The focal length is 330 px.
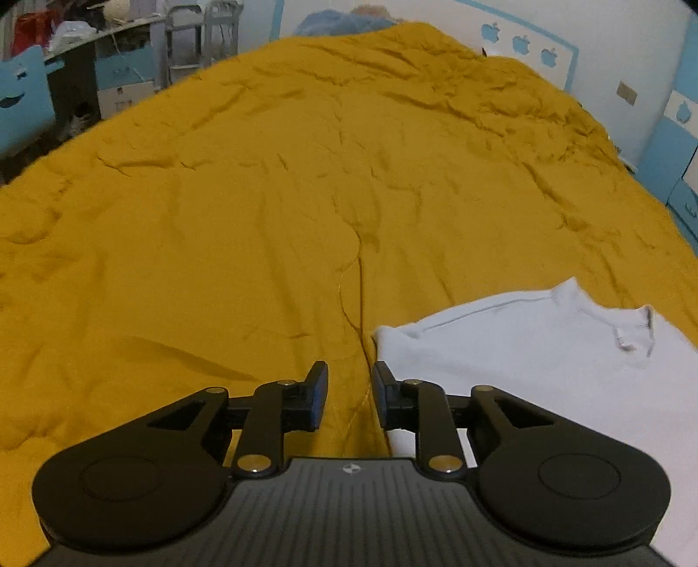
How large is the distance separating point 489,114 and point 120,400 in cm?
101.0

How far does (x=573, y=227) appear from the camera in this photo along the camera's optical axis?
0.395 metres

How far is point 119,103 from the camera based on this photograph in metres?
1.181

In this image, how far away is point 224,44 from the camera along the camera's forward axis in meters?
1.208

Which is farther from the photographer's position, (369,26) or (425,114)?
(369,26)

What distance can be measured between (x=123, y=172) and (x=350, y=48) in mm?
883

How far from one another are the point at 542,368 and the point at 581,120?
135.9 cm

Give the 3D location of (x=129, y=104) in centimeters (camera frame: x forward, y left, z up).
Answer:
(118.7, 115.0, 97.7)

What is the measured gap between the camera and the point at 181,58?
1.133 metres

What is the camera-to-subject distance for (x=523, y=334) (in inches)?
9.00

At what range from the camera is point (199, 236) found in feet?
0.834

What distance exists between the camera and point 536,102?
2.896 ft

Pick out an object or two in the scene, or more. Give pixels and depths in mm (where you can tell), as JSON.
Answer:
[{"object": "white shirt", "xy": [537, 362], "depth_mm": 212}, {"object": "collar", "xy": [628, 327]}, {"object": "rumpled mustard-yellow quilt", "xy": [271, 210], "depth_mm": 295}]

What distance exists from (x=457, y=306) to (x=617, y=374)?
0.177 m

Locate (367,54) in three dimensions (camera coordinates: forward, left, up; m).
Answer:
(0.858, -0.060, 0.782)

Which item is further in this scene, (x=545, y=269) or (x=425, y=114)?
(x=425, y=114)

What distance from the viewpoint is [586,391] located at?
0.650 feet

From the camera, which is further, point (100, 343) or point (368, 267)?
point (368, 267)
